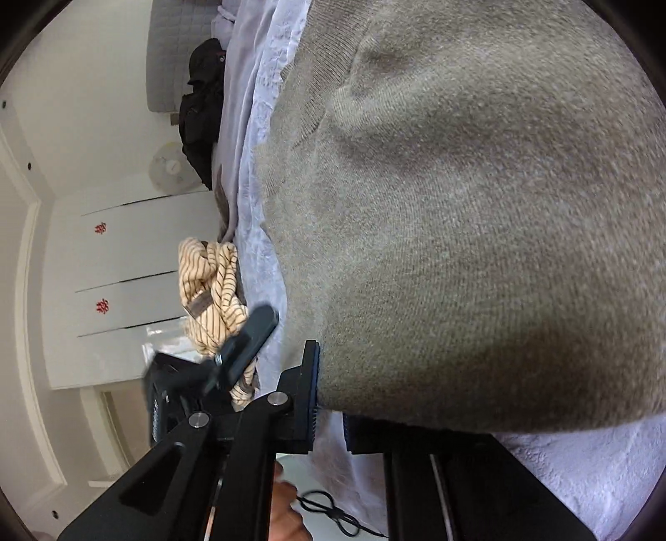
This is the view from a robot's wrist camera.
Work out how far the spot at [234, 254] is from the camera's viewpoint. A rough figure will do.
72 cm

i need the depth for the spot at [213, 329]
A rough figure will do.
64 cm

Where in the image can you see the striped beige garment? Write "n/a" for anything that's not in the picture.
[212, 286]

